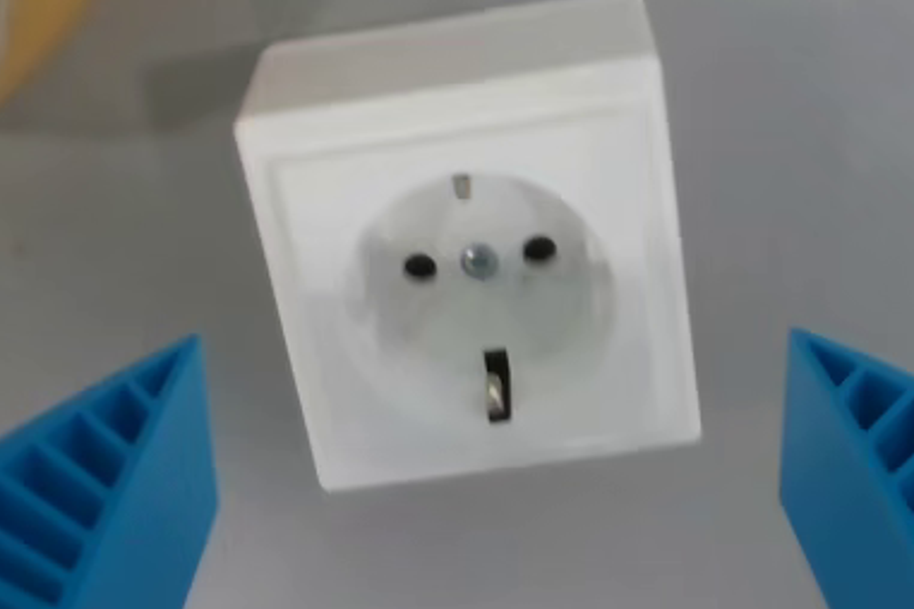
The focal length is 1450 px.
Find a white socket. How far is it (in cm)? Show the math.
Location: (461, 178)
Opposite edges: (436, 22), (505, 465)
Size in pixels = sqrt((505 - 436)^2 + (465 - 22)^2) = 448 px
Actual size: about 7.3 cm
Depth = focal length * actual size / size in pixels = 1450 * 7.3 / 448 = 23.6 cm
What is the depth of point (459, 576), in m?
0.292
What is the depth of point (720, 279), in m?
0.264
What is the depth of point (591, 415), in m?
0.221
